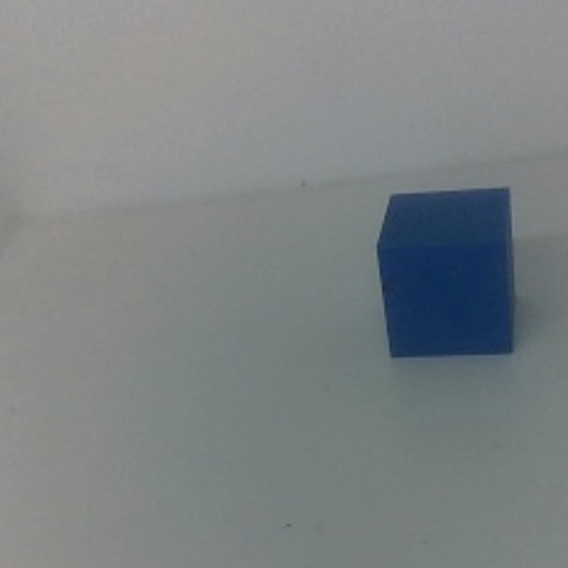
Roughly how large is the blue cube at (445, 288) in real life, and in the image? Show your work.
True span ~ 6.5 cm
Endpoints: (443, 193), (448, 354)
Apparent span = sqrt((448 - 443)**2 + (354 - 193)**2) = 161 px
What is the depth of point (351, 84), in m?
0.57
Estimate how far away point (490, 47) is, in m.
0.56
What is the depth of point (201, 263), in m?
0.54
